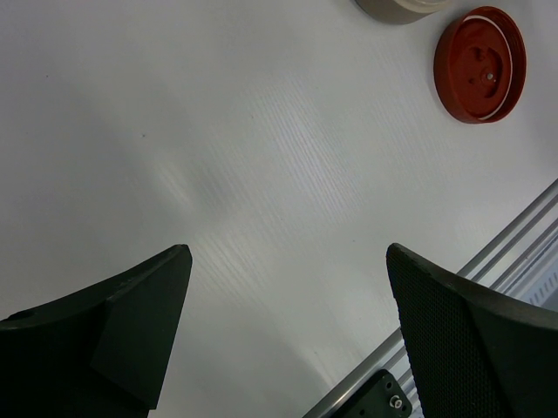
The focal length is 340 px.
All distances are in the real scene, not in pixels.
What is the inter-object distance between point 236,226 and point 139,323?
0.189 meters

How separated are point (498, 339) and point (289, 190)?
0.241 metres

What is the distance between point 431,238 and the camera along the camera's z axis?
37.4 centimetres

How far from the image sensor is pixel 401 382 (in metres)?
0.381

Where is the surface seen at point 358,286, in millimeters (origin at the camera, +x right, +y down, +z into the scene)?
(76, 78, 344)

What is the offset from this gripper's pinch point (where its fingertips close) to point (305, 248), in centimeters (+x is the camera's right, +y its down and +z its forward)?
(2.0, 1.7, 16.7)

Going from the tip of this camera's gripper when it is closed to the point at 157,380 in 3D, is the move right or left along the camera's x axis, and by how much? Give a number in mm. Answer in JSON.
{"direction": "left", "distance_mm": 44}

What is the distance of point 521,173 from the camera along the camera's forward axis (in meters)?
0.419

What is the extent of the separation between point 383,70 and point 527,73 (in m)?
0.211

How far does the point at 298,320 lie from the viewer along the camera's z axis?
0.322 m

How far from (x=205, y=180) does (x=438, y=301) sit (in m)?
0.212

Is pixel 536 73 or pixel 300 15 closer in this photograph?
pixel 300 15

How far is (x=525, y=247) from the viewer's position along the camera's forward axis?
43.6cm

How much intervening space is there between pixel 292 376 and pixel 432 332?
259mm

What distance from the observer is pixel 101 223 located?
0.818 ft

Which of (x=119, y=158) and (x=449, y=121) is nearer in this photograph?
(x=119, y=158)

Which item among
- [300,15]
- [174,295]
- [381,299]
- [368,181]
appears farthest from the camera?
[381,299]

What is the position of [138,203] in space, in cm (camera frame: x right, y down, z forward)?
(-11.0, -0.5, 25.7)

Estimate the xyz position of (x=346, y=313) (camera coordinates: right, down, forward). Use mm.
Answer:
(63, 104, 342)

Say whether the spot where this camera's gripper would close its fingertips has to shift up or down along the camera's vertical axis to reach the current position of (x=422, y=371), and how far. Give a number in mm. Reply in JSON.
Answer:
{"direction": "down", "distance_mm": 34}

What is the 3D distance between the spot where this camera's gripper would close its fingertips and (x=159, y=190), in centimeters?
15.2

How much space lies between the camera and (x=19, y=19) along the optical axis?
0.218 m

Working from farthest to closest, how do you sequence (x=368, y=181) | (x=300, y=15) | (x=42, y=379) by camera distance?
(x=368, y=181) > (x=300, y=15) > (x=42, y=379)

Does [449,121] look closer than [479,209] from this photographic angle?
Yes

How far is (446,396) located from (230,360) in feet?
0.793

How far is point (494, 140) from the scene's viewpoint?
394 mm

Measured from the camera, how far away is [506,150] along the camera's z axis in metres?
0.404
